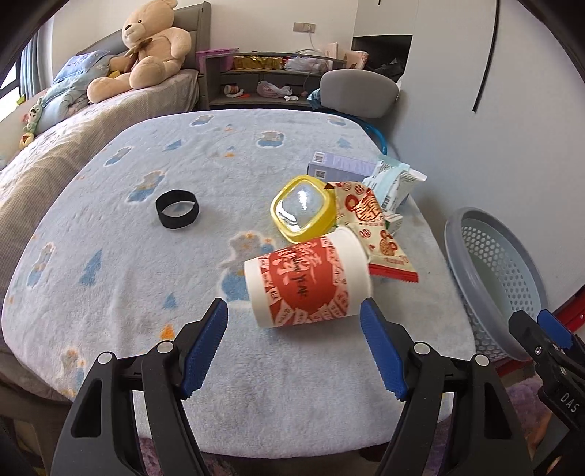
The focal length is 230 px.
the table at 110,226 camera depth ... 22.9 cm
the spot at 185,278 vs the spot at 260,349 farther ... The spot at 185,278
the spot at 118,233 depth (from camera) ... 22.4 cm
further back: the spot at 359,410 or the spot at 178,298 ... The spot at 178,298
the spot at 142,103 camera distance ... 66.4 cm
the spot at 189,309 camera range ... 17.9 cm
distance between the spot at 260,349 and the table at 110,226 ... 25.8 cm
